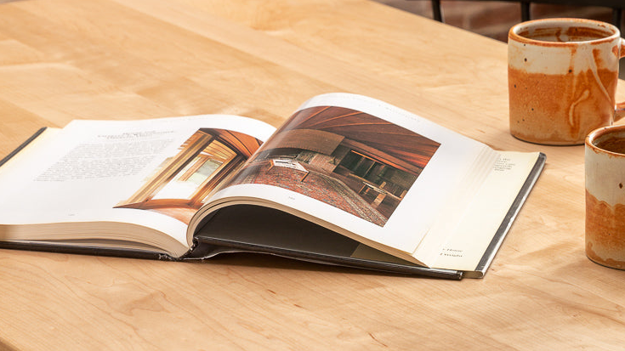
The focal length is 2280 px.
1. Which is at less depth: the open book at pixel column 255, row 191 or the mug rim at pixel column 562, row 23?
The open book
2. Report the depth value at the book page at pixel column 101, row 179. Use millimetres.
1693 millimetres
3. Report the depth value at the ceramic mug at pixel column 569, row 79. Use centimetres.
177.7 centimetres
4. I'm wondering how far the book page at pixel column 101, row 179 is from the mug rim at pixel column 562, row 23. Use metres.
0.426 metres
